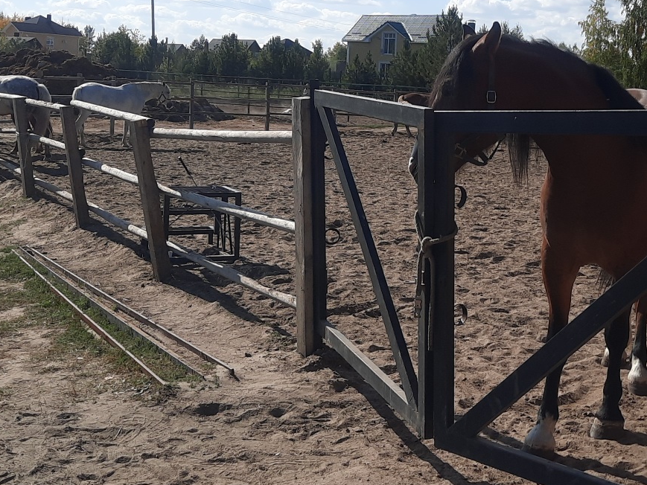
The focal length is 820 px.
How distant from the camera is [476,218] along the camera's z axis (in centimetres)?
881

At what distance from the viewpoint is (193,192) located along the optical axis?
22.9ft

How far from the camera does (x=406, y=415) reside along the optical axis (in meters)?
3.49

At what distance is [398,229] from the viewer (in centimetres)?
779

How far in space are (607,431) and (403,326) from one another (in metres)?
1.86

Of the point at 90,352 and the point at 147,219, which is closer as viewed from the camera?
the point at 90,352

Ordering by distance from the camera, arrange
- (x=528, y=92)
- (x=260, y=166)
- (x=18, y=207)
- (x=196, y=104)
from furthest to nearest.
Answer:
1. (x=196, y=104)
2. (x=260, y=166)
3. (x=18, y=207)
4. (x=528, y=92)

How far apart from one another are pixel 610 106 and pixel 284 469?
1.97m

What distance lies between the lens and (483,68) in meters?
3.18

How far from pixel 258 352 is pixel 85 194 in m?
4.50

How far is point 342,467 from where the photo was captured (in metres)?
3.29

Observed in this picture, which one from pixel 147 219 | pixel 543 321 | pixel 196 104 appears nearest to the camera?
pixel 543 321

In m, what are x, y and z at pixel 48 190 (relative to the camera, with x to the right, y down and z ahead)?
(-3.06, -0.62, 9.97)

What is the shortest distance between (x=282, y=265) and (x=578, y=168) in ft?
12.6

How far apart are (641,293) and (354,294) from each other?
11.5ft

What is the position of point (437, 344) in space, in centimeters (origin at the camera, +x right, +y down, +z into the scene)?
(44, 39, 315)

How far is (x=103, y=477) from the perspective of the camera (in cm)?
332

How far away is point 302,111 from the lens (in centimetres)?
440

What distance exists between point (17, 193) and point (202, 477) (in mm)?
8387

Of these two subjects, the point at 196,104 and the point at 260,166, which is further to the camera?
the point at 196,104

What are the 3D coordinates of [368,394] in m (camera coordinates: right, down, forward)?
(0.23, 0.74, 4.06)

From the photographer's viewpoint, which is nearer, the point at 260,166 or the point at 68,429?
the point at 68,429

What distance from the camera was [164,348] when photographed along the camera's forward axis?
4.86 meters
